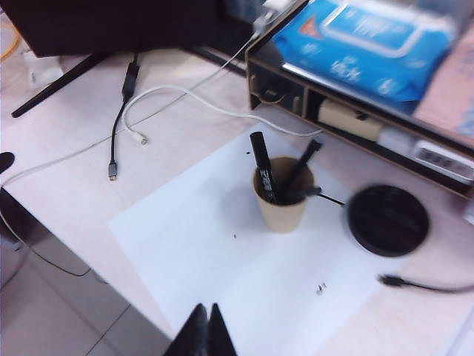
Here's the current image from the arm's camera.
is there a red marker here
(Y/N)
N
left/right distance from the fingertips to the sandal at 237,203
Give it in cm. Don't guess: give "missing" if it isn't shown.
missing
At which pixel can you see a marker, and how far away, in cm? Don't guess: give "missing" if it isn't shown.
263,177, 40.8 centimetres
